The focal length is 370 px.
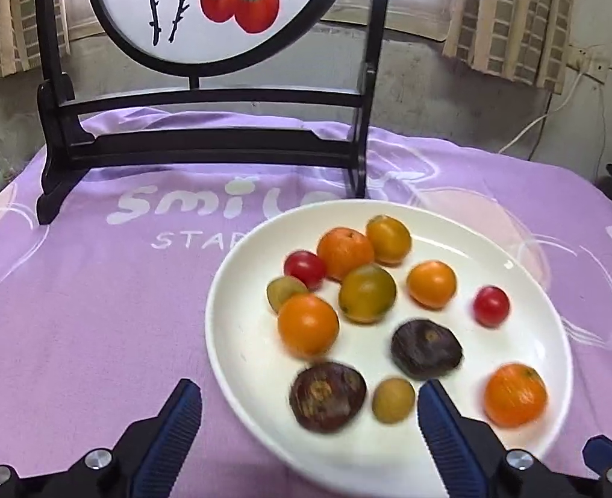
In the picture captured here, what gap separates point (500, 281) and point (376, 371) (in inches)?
5.61

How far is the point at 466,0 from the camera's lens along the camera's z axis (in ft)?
2.122

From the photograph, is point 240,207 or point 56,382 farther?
point 240,207

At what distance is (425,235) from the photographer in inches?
12.61

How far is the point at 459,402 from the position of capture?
8.20 inches

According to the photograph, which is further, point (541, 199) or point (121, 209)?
point (541, 199)

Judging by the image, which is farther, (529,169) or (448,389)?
(529,169)

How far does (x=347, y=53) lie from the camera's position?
87.7 centimetres

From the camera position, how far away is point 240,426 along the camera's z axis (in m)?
0.193

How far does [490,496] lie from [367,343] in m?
0.183

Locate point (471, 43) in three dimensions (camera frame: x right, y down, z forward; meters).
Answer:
(0.380, -0.493, 0.712)

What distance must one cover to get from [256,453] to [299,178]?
0.289 m

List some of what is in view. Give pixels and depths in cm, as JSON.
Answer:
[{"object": "round painted screen", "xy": [206, 149], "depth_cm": 38.2}, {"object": "dark wrinkled fruit", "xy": [327, 396], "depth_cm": 18.4}, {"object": "white plate", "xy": [495, 257], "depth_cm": 29.3}, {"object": "small yellow fruit", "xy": [393, 400], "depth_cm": 18.8}]

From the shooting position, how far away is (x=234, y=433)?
190 millimetres

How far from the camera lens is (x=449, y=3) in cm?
76.8

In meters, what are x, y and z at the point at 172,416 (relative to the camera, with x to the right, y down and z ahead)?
(-0.037, 0.045, 0.090)

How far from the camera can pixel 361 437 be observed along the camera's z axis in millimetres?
188

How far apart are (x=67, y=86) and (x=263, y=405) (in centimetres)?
40.9
